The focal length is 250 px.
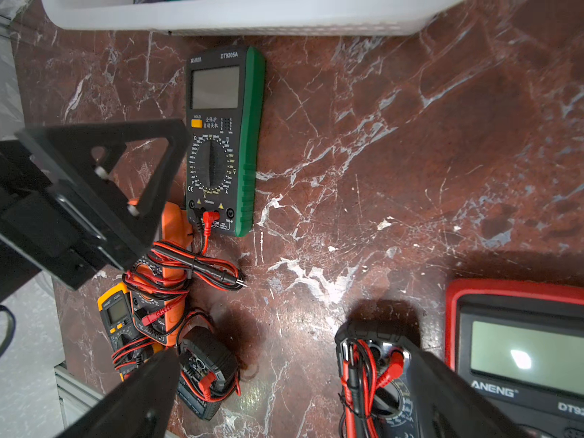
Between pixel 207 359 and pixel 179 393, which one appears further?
pixel 179 393

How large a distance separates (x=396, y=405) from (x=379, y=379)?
32mm

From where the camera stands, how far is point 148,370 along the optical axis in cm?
7.9

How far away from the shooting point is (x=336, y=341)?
210mm

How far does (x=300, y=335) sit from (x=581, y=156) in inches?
9.82

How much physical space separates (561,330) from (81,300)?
0.68 meters

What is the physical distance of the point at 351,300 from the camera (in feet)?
0.75

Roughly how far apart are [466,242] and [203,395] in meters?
0.29

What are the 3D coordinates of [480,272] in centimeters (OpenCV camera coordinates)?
(13.8, 3.7, 18.1)

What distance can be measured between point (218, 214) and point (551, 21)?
27.9 cm

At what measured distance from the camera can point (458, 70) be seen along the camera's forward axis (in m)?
0.17

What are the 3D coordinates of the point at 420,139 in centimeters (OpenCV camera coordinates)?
(9.8, -5.6, 18.8)

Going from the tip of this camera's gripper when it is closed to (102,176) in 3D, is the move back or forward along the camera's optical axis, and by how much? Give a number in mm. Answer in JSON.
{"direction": "forward", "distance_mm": 19}

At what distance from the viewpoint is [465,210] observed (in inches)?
7.10

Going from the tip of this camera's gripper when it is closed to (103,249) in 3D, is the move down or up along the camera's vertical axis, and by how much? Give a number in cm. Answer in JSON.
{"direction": "up", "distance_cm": 3.7}

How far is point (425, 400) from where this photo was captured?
8.5 cm

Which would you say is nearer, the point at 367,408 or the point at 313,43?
the point at 367,408

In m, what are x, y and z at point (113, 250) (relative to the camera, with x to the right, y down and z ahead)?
(-0.086, 0.014, 0.118)

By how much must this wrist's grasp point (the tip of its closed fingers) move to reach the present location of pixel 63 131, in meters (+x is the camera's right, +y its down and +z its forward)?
(-0.095, -0.085, 0.007)

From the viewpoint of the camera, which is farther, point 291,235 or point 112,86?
point 112,86

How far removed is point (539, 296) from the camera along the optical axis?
14.6 centimetres

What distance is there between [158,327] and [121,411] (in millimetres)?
287

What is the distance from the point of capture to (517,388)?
0.496 ft

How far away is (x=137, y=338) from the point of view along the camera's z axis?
339mm

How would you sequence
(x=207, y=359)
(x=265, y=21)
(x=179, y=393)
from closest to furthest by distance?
(x=265, y=21), (x=207, y=359), (x=179, y=393)

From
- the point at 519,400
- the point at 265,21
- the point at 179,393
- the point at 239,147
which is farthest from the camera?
the point at 179,393

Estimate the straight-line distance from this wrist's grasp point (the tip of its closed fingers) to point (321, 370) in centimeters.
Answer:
18.5
